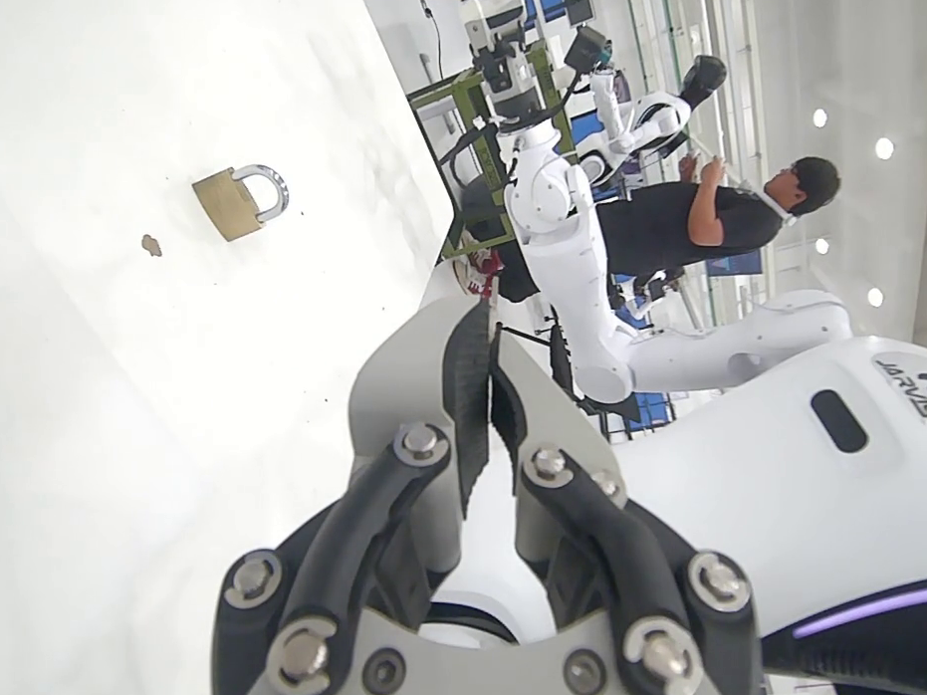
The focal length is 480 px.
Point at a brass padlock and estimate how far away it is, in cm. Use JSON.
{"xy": [224, 196], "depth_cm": 32.2}
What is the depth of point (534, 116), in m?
0.567
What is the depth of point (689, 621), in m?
0.069
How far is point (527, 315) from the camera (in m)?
3.720
